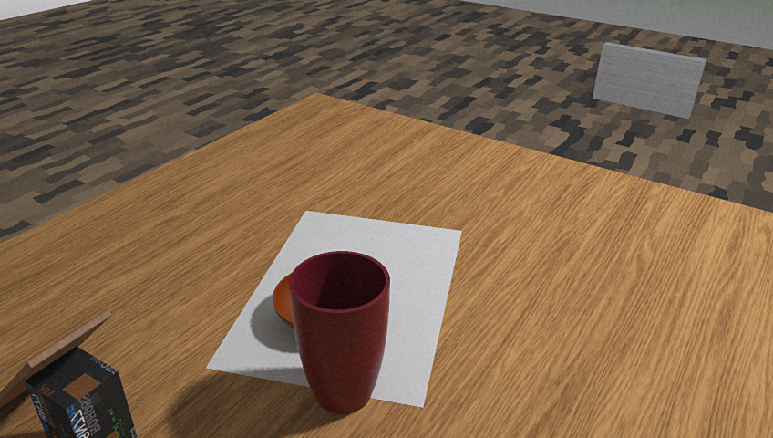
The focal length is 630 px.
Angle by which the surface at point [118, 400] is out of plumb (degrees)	0 deg
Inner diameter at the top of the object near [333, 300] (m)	0.08 m
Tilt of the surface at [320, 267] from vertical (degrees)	0 deg
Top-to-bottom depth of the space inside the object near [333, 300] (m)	0.14 m
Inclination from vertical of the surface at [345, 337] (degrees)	2 deg
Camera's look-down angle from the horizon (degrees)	32 deg
